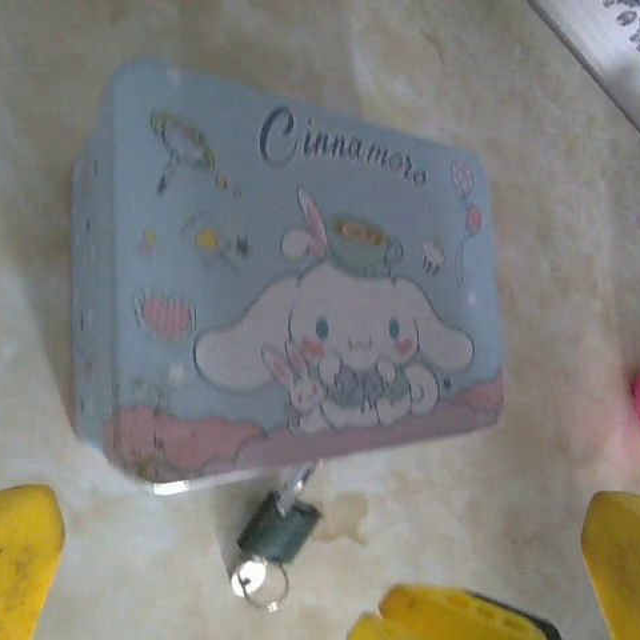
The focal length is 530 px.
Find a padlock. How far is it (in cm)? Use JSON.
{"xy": [279, 527], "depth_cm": 23.1}
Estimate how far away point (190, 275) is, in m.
0.161
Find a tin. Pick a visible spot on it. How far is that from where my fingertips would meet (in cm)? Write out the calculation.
Where the fingertips would meet: pixel (322, 515), depth: about 9.4 cm
Tin: pixel (287, 267), depth: about 18.2 cm
Forward = object depth - fingertip depth = 18.2 - 9.4 = 8.8 cm
Right of the fingertips: about -1.1 cm
Down from the fingertips: about -5.4 cm
Total distance = sqrt(forward^2 + right^2 + down^2) = sqrt(8.8^2 + (-1.1)^2 + (-5.4)^2) = 10.4 cm
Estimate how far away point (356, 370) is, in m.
0.195
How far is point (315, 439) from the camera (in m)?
0.182
